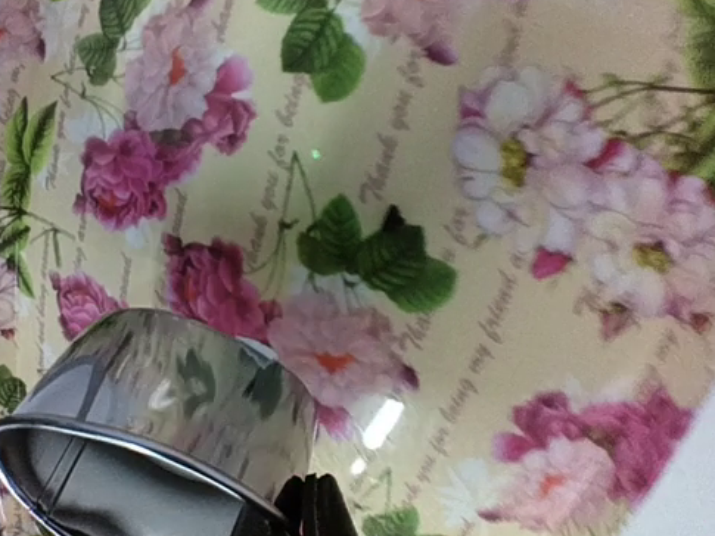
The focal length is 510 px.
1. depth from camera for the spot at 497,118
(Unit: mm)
102 mm.
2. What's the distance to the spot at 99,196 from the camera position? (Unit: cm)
13.4 cm.
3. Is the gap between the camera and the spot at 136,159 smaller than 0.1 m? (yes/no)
No.
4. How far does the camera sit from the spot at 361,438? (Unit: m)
0.128 m.
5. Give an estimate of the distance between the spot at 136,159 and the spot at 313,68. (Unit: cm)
5.6 cm.
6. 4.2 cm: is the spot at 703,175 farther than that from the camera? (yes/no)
Yes.
